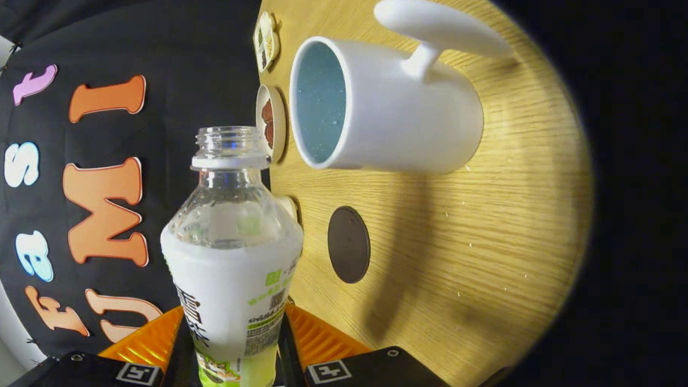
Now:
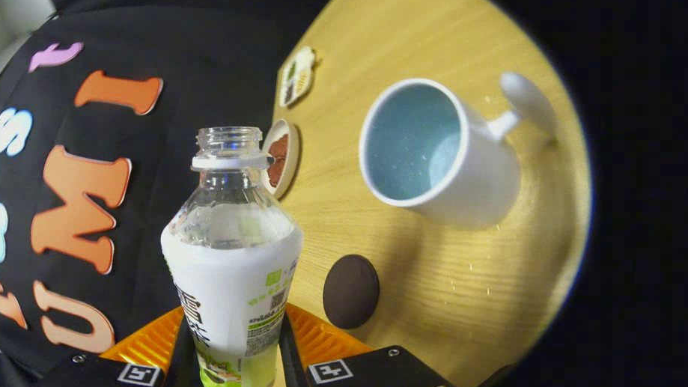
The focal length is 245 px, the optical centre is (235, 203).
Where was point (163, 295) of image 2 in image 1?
hidden
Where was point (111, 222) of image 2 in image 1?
[137, 218]
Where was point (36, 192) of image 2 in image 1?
[63, 210]
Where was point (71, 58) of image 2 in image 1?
[50, 81]
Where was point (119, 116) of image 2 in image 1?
[115, 120]
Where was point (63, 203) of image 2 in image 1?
[90, 213]
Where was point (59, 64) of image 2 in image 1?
[41, 90]
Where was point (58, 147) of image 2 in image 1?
[69, 165]
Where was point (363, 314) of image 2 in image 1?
[361, 268]
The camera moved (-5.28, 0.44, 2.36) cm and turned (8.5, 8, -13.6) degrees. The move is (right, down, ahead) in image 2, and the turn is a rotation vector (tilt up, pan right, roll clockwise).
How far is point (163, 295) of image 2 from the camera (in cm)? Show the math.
Match in image 1: hidden, so can't triangulate
Depth by eye: about 54.5 cm
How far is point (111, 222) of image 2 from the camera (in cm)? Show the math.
Match in image 1: (137, 218)
Lens distortion: too large to triangulate
Depth by eye: about 53.4 cm
